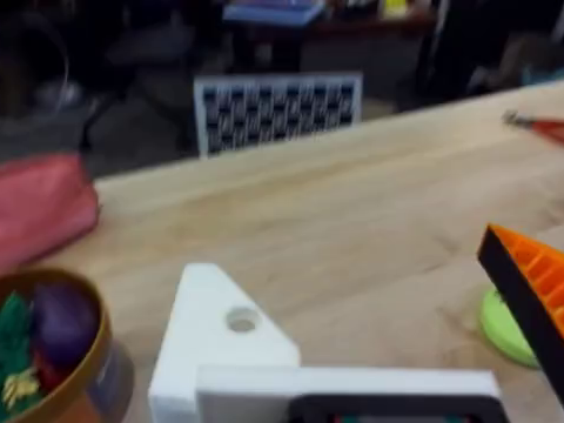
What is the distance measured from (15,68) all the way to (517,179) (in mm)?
3017

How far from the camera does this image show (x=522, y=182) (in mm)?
585

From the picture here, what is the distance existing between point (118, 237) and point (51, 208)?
8.1cm

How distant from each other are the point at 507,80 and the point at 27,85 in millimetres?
2852

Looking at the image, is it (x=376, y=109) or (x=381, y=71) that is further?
(x=381, y=71)

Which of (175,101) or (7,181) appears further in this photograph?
(175,101)

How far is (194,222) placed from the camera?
532 mm

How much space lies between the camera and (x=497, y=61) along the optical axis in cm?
226.3

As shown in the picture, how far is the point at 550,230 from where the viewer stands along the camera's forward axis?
0.51 metres

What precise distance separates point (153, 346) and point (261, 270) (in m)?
0.13

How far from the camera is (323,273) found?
466 mm

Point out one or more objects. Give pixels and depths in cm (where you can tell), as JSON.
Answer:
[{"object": "bucket", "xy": [93, 351], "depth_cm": 29.8}, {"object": "empty holder", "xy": [225, 329]}]

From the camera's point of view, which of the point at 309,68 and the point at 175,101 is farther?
the point at 309,68

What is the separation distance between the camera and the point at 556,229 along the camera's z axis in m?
0.51

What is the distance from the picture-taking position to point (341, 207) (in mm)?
551

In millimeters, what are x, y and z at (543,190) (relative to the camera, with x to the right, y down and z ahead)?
(352, -28, 570)

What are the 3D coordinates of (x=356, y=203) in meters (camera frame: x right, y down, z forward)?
(0.097, -0.010, 0.555)

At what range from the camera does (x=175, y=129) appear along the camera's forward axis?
247.3 cm
